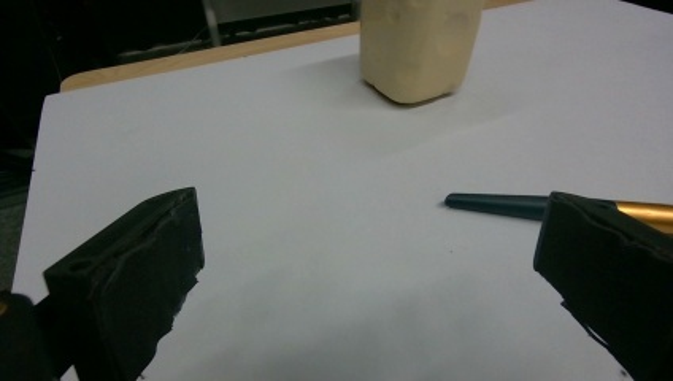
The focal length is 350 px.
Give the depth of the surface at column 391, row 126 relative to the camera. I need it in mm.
297 mm

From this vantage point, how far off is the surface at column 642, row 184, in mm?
244 mm

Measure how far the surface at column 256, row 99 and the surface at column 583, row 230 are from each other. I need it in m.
0.302 m

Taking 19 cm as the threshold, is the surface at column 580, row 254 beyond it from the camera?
no

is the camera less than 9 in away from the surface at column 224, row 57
no

